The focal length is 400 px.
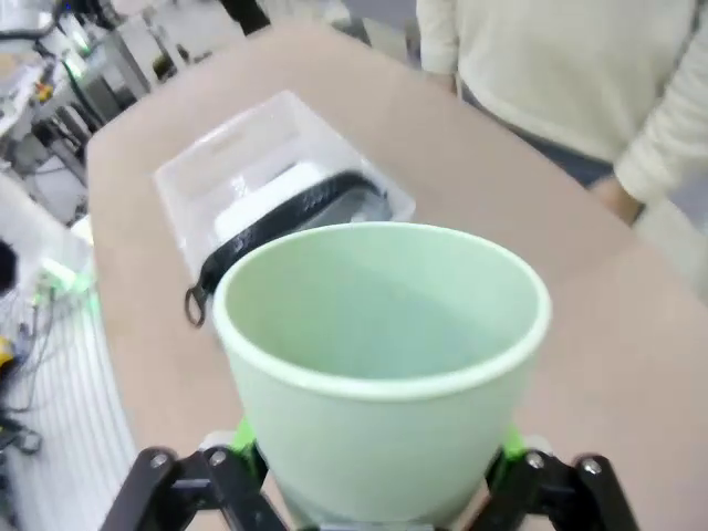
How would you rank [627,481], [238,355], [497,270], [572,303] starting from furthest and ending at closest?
[572,303] > [627,481] > [497,270] > [238,355]

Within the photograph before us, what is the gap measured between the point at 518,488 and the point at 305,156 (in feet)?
1.603

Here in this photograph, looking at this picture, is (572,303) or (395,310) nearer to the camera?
(395,310)

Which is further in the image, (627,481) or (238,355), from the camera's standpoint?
(627,481)

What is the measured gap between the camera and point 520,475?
0.088 metres

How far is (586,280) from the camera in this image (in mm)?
328

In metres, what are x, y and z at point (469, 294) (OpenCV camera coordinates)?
(0.035, 0.005, 0.111)

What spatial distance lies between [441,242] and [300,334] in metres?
0.049

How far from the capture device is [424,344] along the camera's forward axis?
0.128 metres

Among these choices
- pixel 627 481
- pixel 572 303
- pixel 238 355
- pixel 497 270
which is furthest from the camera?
pixel 572 303

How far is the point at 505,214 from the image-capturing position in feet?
1.300

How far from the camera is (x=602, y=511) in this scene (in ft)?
0.230

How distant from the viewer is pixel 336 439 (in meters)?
0.069

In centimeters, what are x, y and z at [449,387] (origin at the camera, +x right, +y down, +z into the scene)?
(1.6, 1.8, 6.2)

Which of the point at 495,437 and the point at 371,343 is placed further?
the point at 371,343

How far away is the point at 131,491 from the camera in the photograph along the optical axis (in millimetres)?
78

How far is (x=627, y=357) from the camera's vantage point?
27.9 centimetres

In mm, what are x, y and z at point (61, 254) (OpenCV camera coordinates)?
(-418, -34, 486)

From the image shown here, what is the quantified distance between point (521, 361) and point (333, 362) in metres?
0.074

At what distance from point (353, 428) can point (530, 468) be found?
2.25 inches

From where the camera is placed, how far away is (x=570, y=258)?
344 mm

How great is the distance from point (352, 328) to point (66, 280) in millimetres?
561
